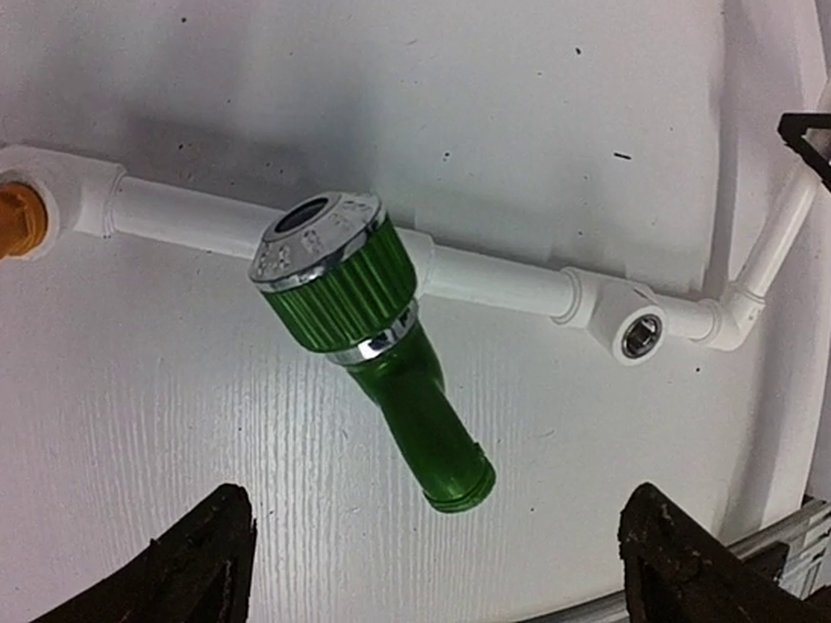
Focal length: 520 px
Would nudging the socket at (639, 337) rightward in the camera's view give it more room from the green faucet at (372, 350)?
Answer: yes
After a vertical flip of this frame, where would the socket at (639, 337) appear: right or left?
Answer: right
To touch the green faucet at (372, 350), would the camera have to travel farther than the socket at (639, 337) is from it?
Answer: no
If someone said the green faucet at (372, 350) is nearer the camera than the socket at (639, 337), would they be right or wrong?
Answer: right
